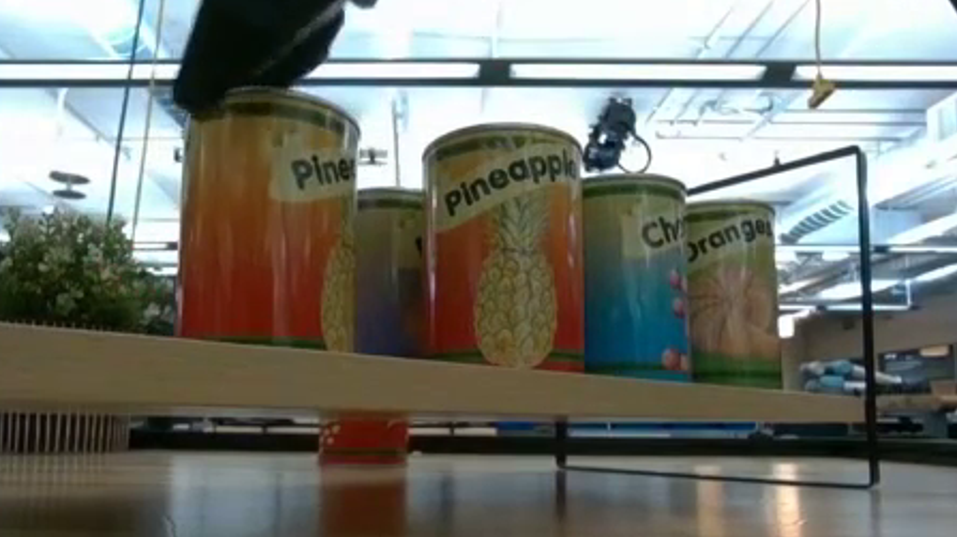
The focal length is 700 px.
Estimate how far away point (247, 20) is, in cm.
21.4
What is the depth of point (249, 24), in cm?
21.5
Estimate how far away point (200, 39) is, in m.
0.215
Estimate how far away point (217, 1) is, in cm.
21.1
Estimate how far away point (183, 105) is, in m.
0.221
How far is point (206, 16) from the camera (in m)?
0.213
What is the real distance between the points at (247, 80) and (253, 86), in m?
0.091
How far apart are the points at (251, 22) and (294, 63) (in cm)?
10.0
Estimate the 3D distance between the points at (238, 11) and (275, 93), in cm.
9.6
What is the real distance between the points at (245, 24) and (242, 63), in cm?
1.1
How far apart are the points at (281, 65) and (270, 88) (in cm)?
1.2
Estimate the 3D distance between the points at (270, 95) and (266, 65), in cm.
9.2
